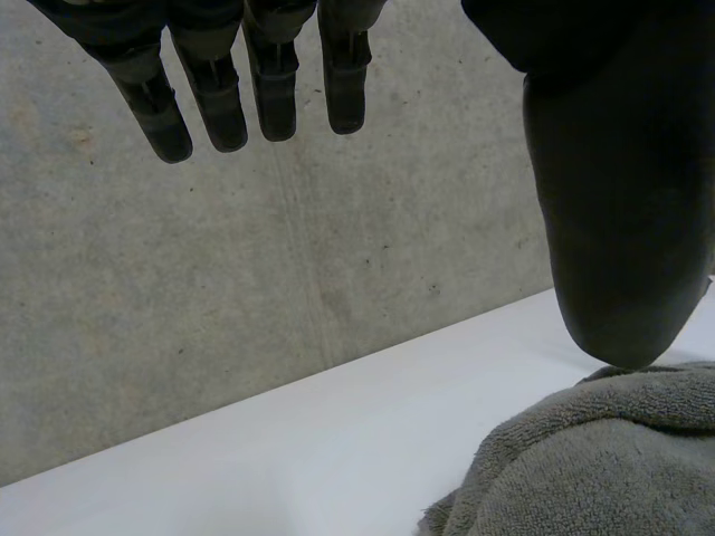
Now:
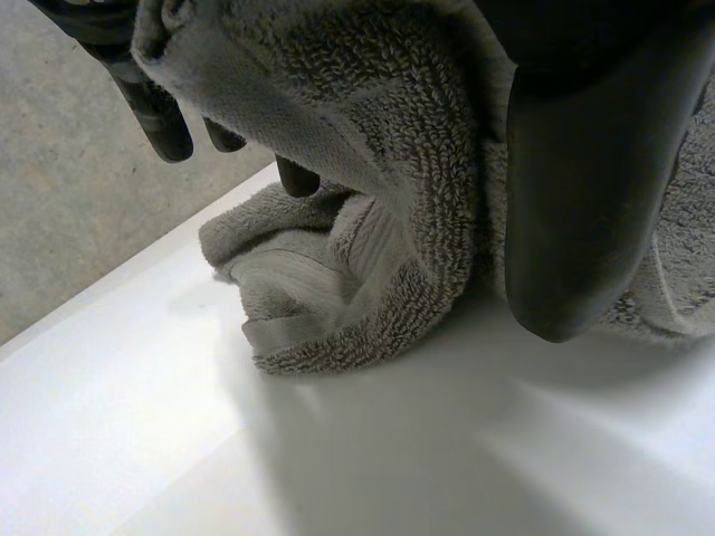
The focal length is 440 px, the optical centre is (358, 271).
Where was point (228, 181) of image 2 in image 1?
[266, 382]
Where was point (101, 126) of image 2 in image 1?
[167, 306]
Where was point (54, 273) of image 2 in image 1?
[58, 434]
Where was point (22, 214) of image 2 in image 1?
[57, 370]
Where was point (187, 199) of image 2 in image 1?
[219, 390]
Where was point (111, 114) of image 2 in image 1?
[181, 297]
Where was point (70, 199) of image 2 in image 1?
[109, 365]
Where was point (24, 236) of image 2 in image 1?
[47, 391]
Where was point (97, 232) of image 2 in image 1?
[119, 403]
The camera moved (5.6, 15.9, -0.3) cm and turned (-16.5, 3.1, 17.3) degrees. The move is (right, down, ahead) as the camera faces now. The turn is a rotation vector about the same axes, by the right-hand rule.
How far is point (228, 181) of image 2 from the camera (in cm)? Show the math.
In image 1: (266, 382)
Lens distortion: small
Without the rotation = (266, 382) rotated by (16.5, -3.1, -17.3) degrees = (263, 280)
Parallax in y = 280 - 181 = 99 px
Pixels from centre = 280 - 271 = 9 px
Depth = (focal length * move down - pixels from centre * move ahead) / parallax = (440 * 15.9 - 9 * (-0.3)) / 99 = (6996 - (-2.7)) / 99 = 6998.7 / 99 = 70.7 cm
